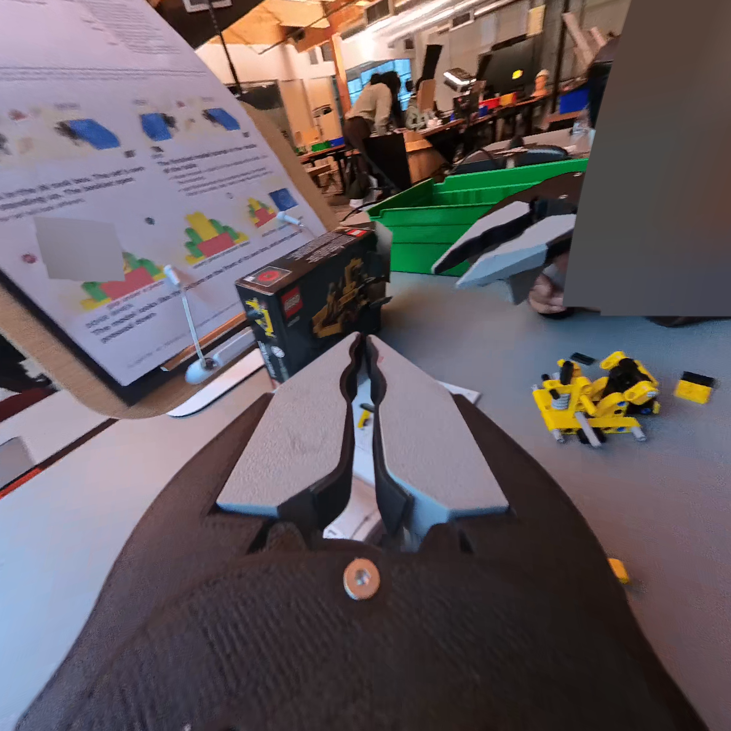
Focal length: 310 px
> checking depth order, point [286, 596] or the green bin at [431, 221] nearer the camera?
point [286, 596]
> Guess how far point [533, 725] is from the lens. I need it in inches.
1.5
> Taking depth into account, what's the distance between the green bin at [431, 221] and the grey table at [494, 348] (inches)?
8.6
